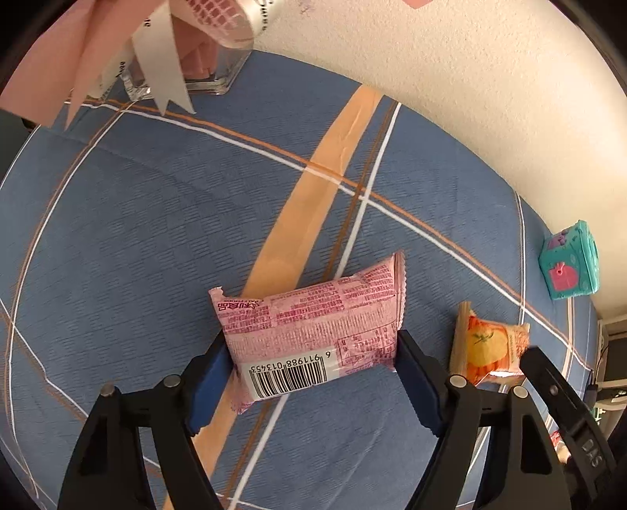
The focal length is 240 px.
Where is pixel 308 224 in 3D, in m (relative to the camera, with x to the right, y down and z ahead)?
(-0.003, -0.026, 0.141)

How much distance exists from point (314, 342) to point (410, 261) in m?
0.092

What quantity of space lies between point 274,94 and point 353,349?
201 mm

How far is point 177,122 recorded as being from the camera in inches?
5.47

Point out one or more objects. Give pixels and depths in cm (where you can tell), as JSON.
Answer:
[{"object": "blue plaid tablecloth", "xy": [157, 235], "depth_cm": 12.0}, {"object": "pink heart", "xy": [564, 278]}, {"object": "pink snack packet", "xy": [309, 333], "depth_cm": 9.1}]

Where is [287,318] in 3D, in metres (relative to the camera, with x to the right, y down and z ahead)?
(-0.010, 0.019, 0.092)

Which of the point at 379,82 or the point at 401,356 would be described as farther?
the point at 379,82

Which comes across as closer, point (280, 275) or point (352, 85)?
point (280, 275)

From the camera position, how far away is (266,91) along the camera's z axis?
16.3cm

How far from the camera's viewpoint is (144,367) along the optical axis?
102mm

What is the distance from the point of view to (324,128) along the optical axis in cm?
16.3

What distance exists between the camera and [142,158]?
127 mm

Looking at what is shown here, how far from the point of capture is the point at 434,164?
0.181 m

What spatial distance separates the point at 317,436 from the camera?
0.374 feet

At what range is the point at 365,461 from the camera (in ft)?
0.376

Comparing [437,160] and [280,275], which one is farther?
[437,160]

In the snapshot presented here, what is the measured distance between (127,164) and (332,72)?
21.4cm

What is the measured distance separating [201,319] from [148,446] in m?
0.092
